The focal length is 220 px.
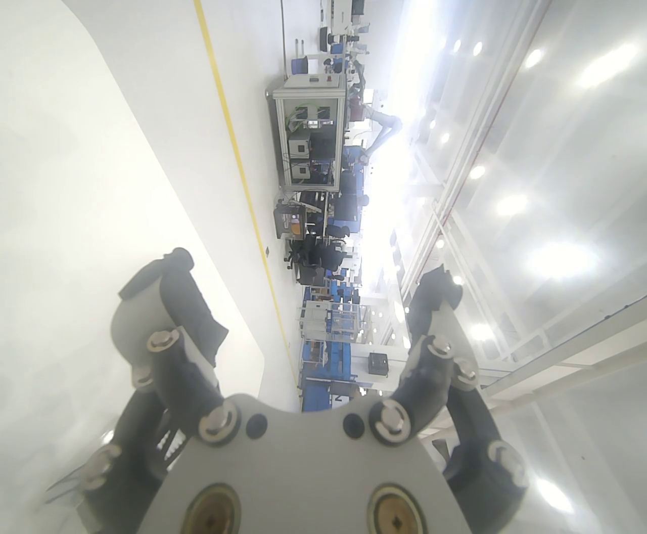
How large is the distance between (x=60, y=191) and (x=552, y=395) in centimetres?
596.7

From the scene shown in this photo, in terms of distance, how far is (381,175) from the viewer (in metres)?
5.352

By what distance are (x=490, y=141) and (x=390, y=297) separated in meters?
4.082

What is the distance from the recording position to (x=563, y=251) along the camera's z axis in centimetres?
328.9

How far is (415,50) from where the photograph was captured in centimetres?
428.2

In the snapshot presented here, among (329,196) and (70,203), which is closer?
(70,203)

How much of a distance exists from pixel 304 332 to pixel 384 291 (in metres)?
2.721

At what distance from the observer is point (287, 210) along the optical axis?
3109 mm

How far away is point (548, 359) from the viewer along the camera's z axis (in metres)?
3.703

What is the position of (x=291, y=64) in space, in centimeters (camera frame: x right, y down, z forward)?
(-27.1, -273.5, 308.6)

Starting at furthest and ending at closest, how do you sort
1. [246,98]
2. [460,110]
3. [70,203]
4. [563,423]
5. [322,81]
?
[460,110] > [563,423] > [322,81] > [246,98] > [70,203]

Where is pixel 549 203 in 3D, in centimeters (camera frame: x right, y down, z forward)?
(354.7, -91.9, 336.5)

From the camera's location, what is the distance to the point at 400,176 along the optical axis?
17.791ft

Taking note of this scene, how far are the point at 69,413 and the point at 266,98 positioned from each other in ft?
10.199

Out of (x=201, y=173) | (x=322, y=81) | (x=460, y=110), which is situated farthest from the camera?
(x=460, y=110)

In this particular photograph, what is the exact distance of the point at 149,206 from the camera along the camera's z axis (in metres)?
0.315

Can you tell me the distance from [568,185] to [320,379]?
5639mm

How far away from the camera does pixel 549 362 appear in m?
3.668

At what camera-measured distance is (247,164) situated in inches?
85.98

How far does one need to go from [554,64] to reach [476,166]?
1584mm

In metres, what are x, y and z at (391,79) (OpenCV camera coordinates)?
(1.609, -3.705, 4.498)

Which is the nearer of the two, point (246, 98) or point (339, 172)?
point (246, 98)

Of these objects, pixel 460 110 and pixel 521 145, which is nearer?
pixel 521 145
